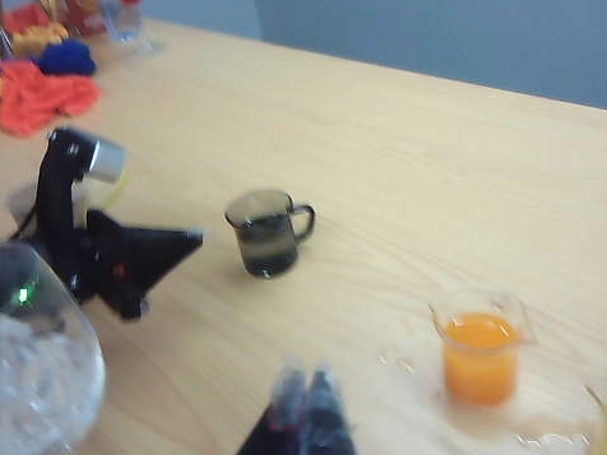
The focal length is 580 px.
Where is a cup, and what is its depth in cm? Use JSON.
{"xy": [268, 233], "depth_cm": 49.6}
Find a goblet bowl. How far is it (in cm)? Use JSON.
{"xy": [12, 365], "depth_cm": 24.8}
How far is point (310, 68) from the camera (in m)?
0.92
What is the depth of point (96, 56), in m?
1.08
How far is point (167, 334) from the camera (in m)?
0.47
